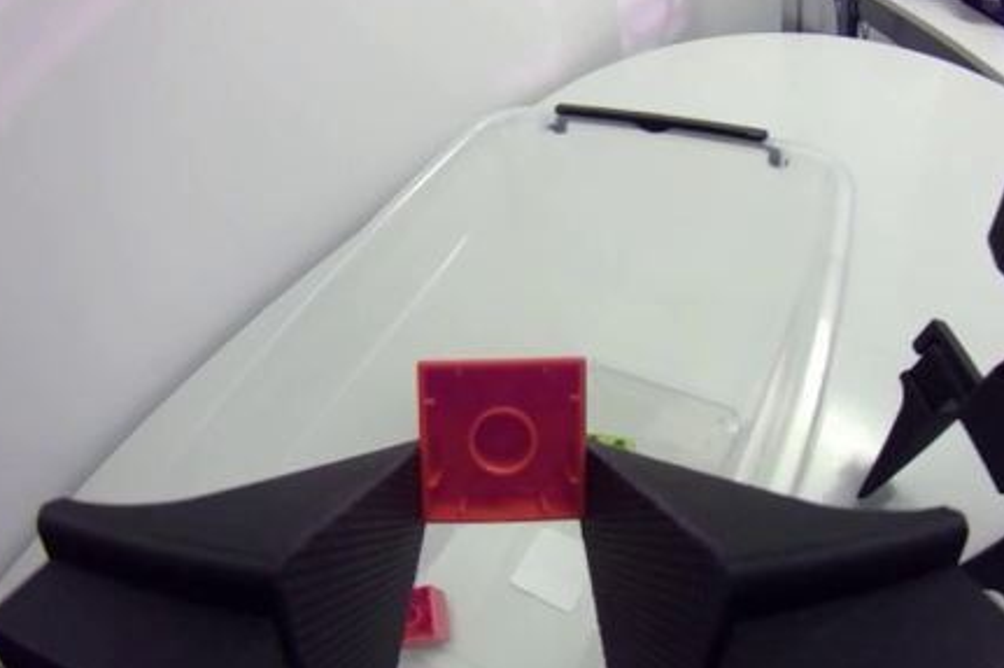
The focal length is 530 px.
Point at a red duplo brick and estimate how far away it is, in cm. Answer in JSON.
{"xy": [504, 436], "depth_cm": 10.2}
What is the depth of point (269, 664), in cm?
3.7
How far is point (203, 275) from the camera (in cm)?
45.3
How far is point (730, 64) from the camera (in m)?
0.629
